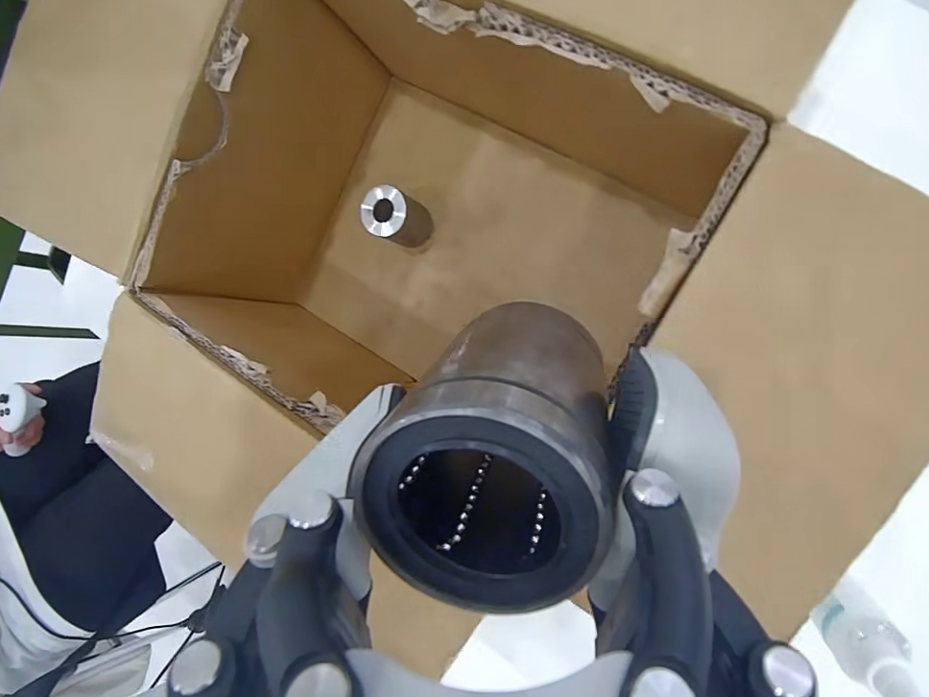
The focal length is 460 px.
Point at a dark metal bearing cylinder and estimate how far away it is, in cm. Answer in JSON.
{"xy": [482, 487], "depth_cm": 10.8}
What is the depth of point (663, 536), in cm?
8.0
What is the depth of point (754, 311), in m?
0.187
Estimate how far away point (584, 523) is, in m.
0.086
